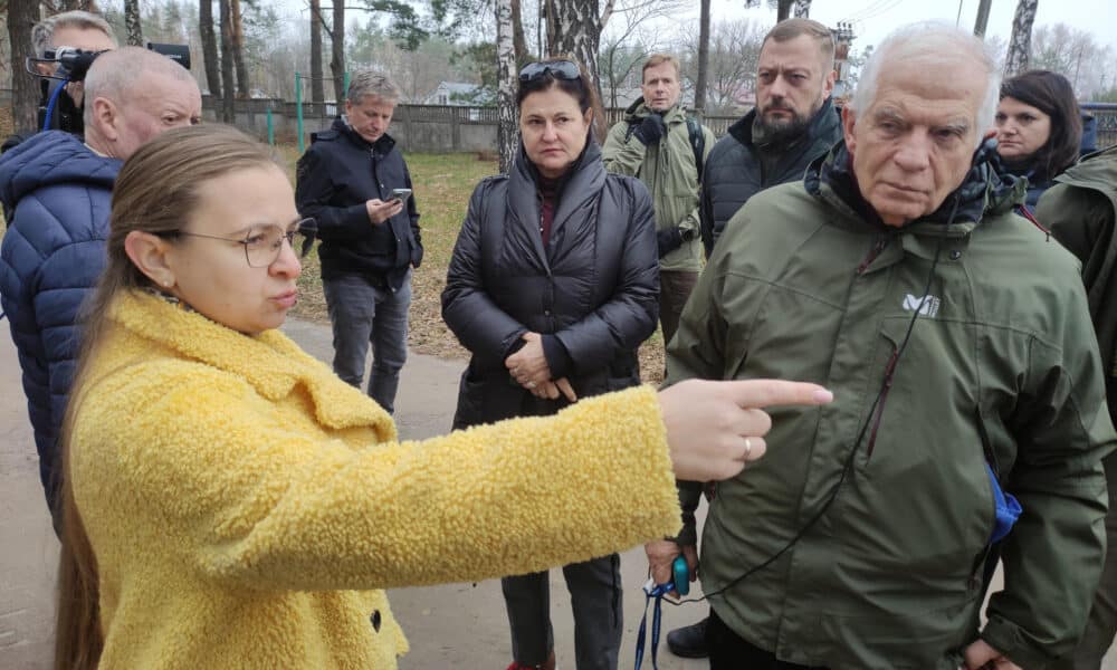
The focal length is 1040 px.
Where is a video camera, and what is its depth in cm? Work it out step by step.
Pixel: (74, 73)
Endpoints: (39, 99), (185, 45)
Size in pixels = √((185 - 39)² + (99 - 45)²) = 156 px
Real size ≈ 29.8 cm
Distance = focal length × real size / size in pixels = 1040 × 29.8 / 156 = 198.7 cm
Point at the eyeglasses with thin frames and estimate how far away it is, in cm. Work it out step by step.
Pixel: (267, 241)
Endpoints: (172, 233), (313, 239)
Size in pixels = √((313 - 172)² + (239 - 233)²) = 141 px
Real size ≈ 15.3 cm
Distance = focal length × real size / size in pixels = 1040 × 15.3 / 141 = 112.9 cm
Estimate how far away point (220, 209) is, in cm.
110.7
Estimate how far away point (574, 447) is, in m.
0.924
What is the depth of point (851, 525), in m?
1.368
